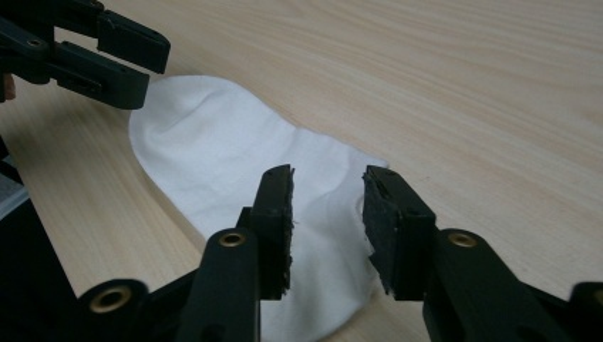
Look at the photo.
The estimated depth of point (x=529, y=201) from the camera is 13.7 cm.
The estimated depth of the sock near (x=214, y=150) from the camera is 18.7 cm.
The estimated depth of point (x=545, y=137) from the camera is 15.3 cm.
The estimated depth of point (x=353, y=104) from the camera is 18.8 cm.
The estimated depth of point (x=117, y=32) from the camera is 17.9 cm.
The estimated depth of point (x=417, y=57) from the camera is 20.0 cm.
